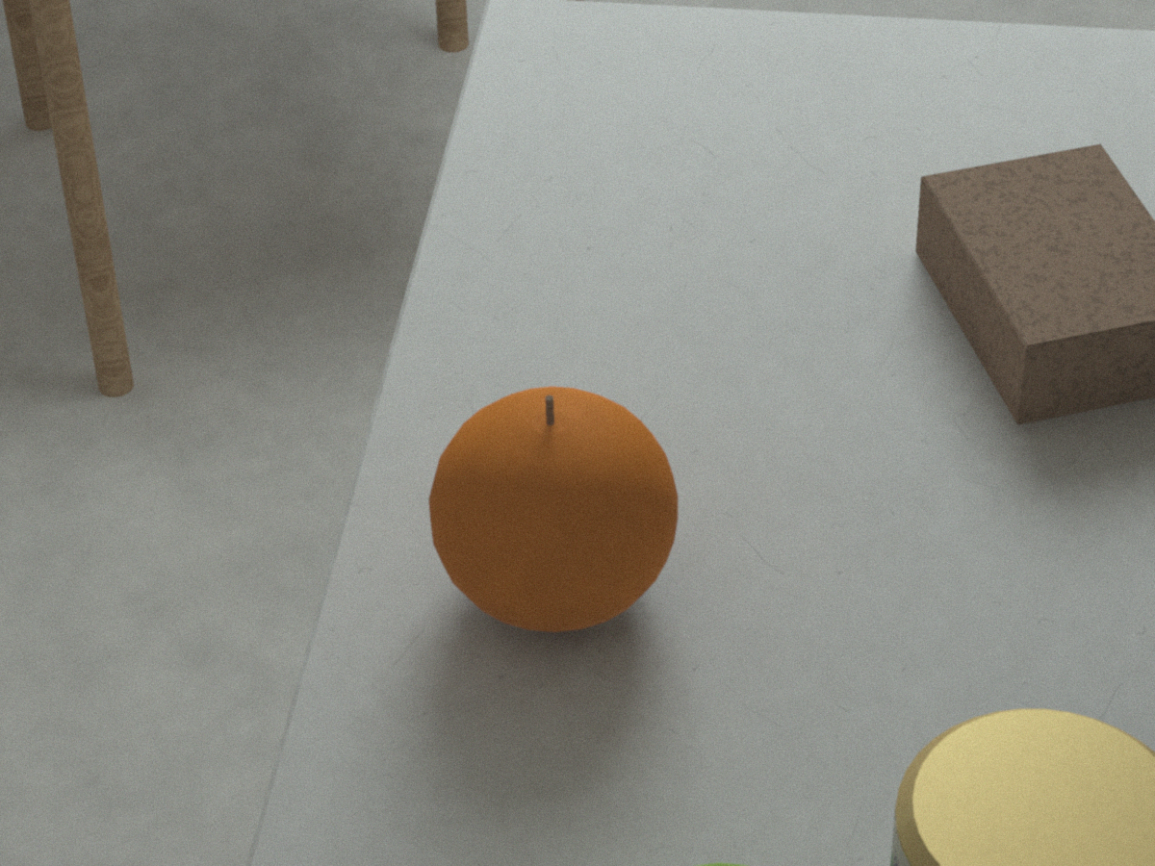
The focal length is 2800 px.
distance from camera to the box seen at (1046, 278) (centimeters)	96.2
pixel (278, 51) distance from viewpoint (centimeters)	256.6
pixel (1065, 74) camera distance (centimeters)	111.6
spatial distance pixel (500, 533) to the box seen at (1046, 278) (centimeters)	23.4
